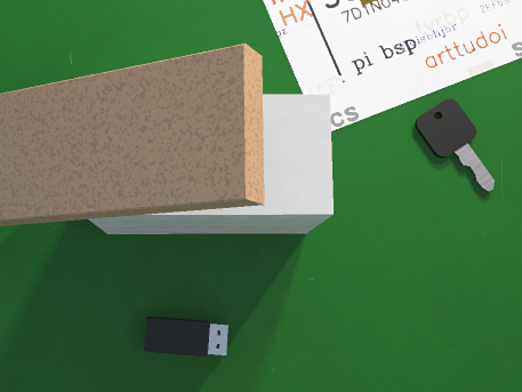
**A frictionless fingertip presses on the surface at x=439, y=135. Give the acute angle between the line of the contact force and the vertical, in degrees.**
0°.

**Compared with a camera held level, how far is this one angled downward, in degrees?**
80°.

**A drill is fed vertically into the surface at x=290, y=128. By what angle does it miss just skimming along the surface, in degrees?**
90°.

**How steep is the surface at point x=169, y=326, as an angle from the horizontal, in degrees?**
0°.

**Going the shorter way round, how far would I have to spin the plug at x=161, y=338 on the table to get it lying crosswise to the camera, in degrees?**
4°.

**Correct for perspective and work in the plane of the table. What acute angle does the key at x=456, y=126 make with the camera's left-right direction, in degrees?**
56°.

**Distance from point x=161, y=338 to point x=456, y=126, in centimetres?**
17.8 centimetres.

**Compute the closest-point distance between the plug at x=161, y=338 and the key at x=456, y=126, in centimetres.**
13.2 centimetres.

